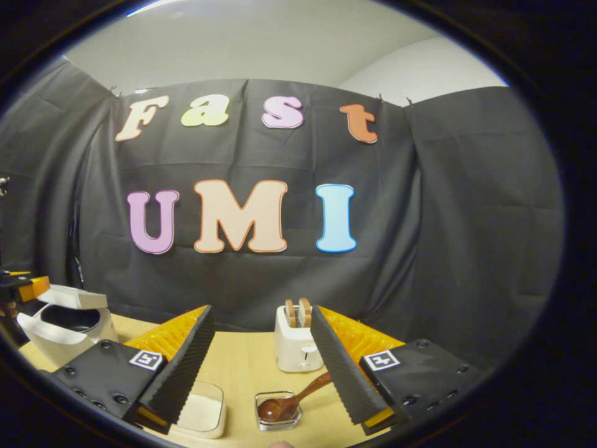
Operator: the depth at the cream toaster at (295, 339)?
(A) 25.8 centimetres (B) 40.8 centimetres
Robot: B
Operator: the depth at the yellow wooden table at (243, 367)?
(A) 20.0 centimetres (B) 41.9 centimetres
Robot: B
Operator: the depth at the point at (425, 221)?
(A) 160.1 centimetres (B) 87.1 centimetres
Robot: B
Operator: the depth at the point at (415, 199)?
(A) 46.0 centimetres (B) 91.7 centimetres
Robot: B
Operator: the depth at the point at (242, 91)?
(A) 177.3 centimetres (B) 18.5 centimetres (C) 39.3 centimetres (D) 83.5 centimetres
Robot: D
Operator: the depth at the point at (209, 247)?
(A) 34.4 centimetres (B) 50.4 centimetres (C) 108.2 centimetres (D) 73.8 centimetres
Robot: D
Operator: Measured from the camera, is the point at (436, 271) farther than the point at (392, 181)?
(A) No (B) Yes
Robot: A
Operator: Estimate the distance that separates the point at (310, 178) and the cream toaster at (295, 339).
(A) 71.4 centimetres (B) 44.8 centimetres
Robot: A
